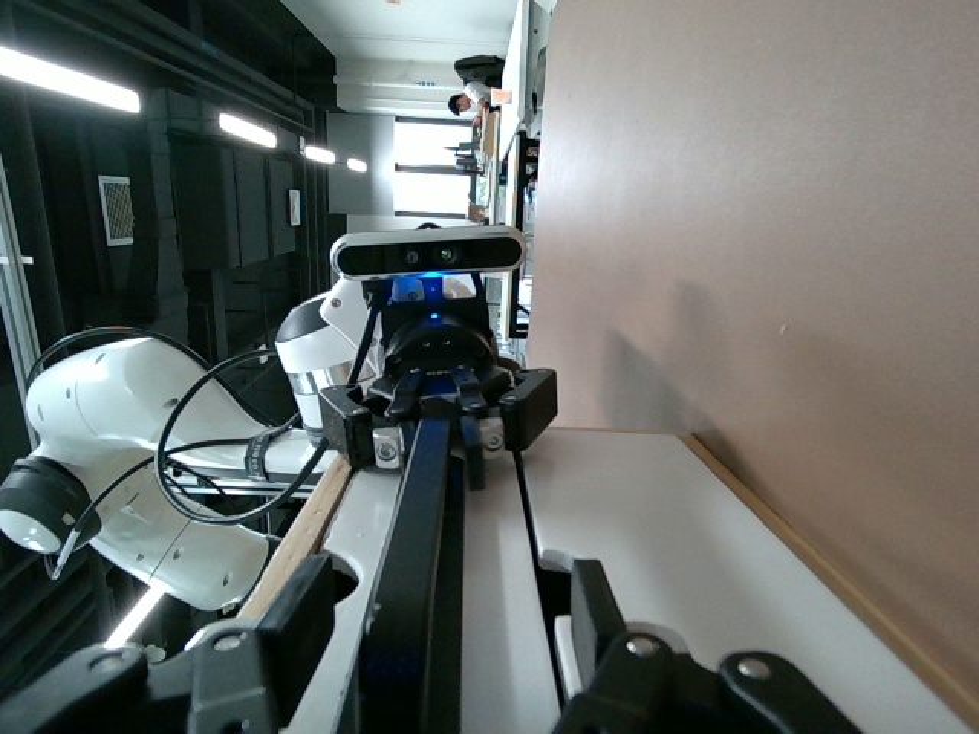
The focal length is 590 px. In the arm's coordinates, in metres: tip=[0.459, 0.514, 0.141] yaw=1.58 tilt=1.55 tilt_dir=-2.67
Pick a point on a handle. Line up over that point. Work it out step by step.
Handle: at (415, 551)
Spot straight below the gripper: (960, 593)
Offset right in the image: about 0.014 m, after correcting for the viewing angle (in raw pixels, the point is left of the landing spot)
Offset up in the image: about 0.000 m
Image right, in the arm's axes = (cos(yaw), sin(yaw)) = (cos(1.58), sin(1.58)) = (-0.009, 1.000)
Image up, in the arm's axes = (-sin(yaw), cos(yaw)) = (-1.000, -0.009)
Move = offset right * image right + offset up * image up = 0.014 * (-0.009, 1.000) + 0.000 * (-1.000, -0.009) = (0.000, 0.014) m
Target = tip + move = (0.459, 0.514) + (0.000, 0.014) = (0.459, 0.528) m
Length of the move = sqrt(0.000^2 + 0.014^2) = 0.014 m
Lined up to begin with (within 0.02 m)? 0.014 < 0.02, so yes
